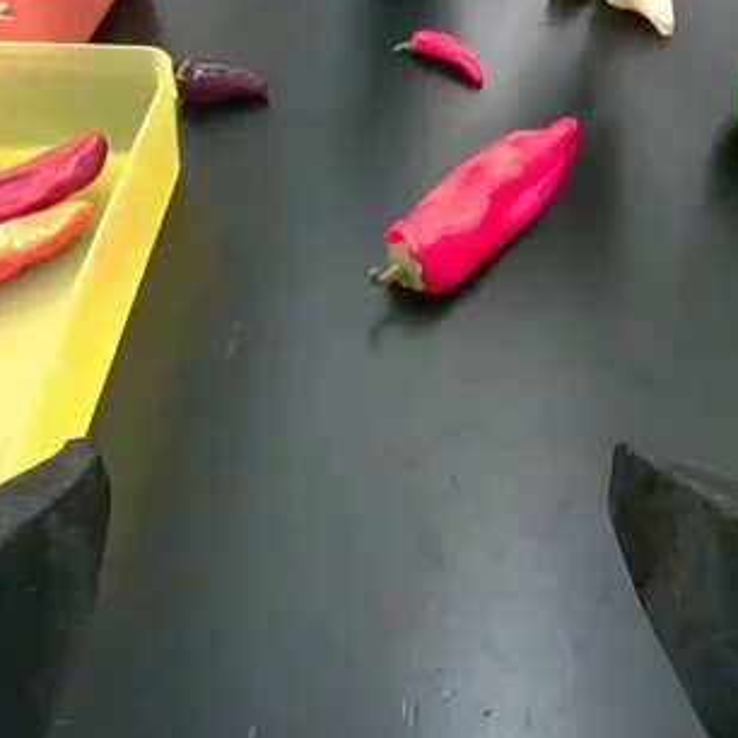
Is the dark red pepper located at [493, 196] more than 0.8 inches in width?
yep
How much distance separates the camera from the dark red pepper located at [493, 196]? Roughly is fine. Tell me briefly.
15 inches.
